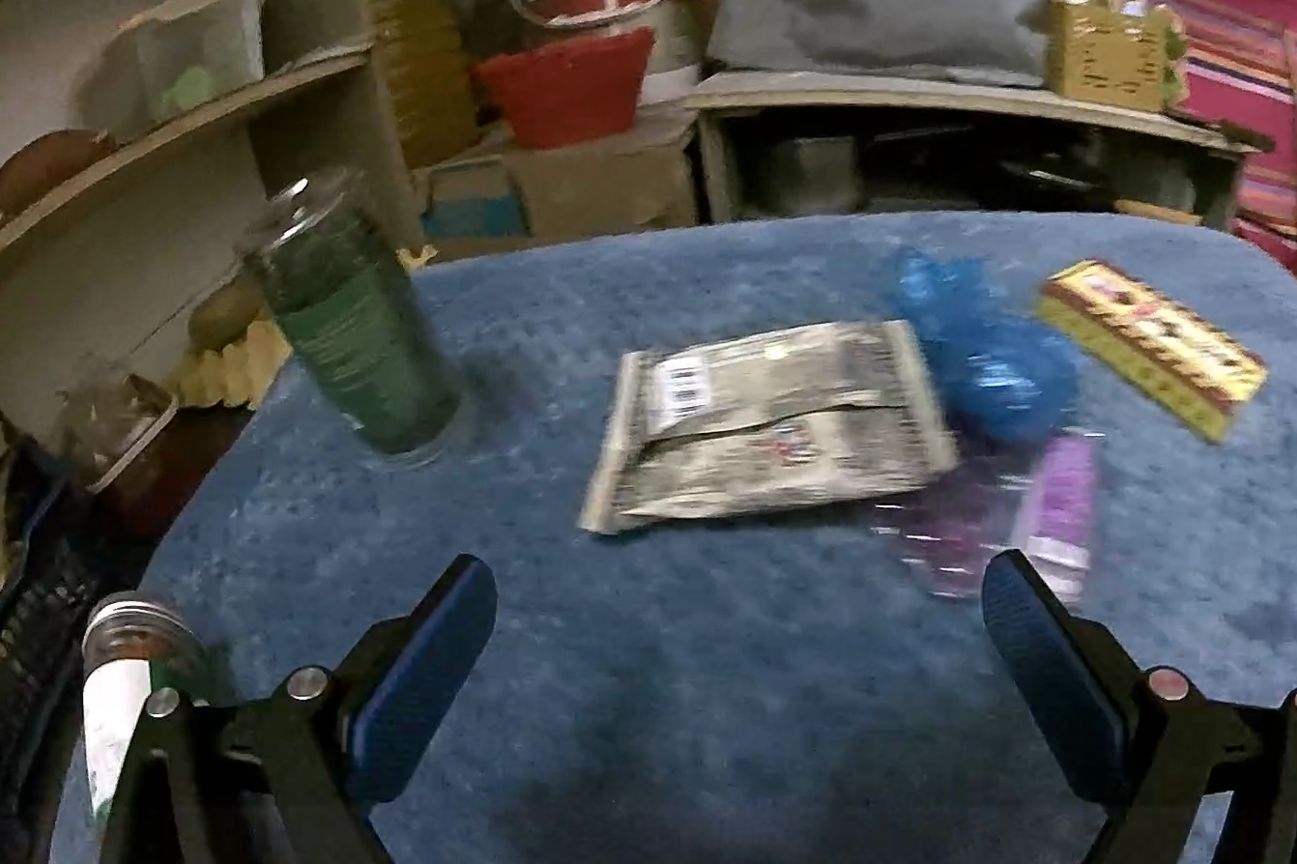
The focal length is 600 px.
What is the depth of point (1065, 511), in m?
0.17
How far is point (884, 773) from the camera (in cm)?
12.6
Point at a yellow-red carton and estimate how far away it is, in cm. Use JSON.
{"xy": [1151, 348], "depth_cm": 22.1}
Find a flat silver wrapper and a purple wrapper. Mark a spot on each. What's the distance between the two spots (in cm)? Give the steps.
Flat silver wrapper: pixel (769, 424), depth: about 20.7 cm
Purple wrapper: pixel (1054, 504), depth: about 17.6 cm
Offset in the image plane: about 9.8 cm
Depth offset = 20.7 - 17.6 = 3.1 cm
Distance = sqrt(offset in the image plane^2 + depth offset^2) = sqrt(9.8^2 + 3.1^2) = 10.3 cm
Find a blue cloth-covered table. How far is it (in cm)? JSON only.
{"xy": [736, 745], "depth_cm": 13.7}
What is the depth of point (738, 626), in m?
0.17
